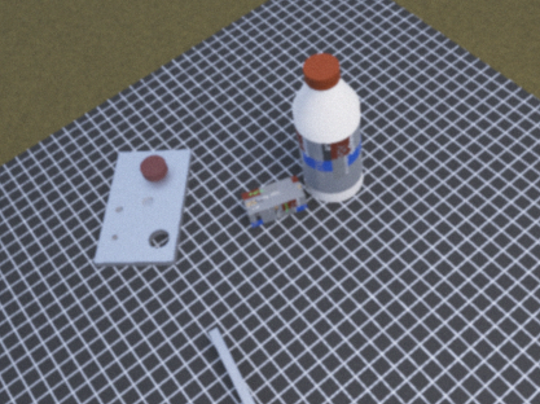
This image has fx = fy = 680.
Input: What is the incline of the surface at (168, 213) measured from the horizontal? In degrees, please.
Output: 0
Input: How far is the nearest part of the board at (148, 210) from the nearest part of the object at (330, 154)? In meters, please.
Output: 0.121
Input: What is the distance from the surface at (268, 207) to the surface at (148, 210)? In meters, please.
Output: 0.125
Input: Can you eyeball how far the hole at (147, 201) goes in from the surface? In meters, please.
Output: 0.004
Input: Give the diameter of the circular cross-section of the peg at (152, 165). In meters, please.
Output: 0.027
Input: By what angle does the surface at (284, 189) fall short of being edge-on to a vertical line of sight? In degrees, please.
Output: 90
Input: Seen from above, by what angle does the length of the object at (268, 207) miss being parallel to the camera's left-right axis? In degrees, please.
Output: 18
